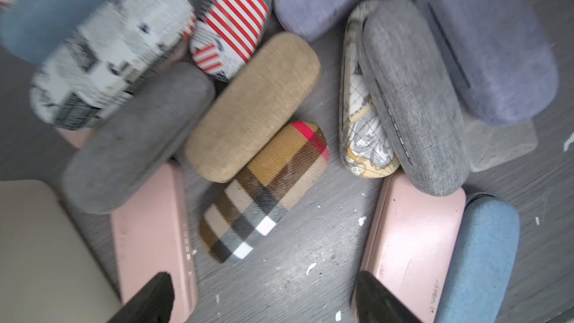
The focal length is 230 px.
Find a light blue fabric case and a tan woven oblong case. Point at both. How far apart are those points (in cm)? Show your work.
Light blue fabric case: at (480, 271), depth ≈ 22.5 cm
Tan woven oblong case: at (252, 106), depth ≈ 21.1 cm
Offset in the image plane ≈ 27.0 cm
Depth offset = 22.5 - 21.1 = 1.4 cm
Total distance = √(offset in the image plane² + depth offset²) = √(27.0² + 1.4²) = 27.0 cm
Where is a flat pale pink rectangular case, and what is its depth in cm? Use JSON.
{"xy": [154, 244], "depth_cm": 22.5}
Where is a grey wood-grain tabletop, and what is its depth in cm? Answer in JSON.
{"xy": [293, 300], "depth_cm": 25.9}
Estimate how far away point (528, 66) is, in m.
0.179
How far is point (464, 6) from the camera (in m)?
0.174
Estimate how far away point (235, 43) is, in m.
0.216
